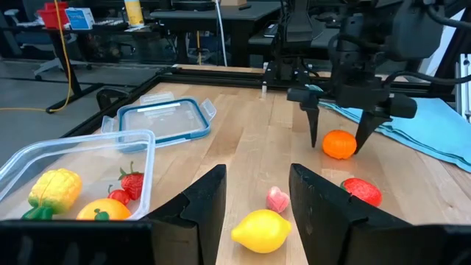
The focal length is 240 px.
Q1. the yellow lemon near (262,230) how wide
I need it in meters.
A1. 0.046 m

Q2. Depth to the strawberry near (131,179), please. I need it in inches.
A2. 12.3 in

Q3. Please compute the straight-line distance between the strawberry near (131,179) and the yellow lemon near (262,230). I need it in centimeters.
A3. 18.4 cm

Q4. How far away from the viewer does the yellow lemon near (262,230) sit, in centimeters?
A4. 23.8 cm

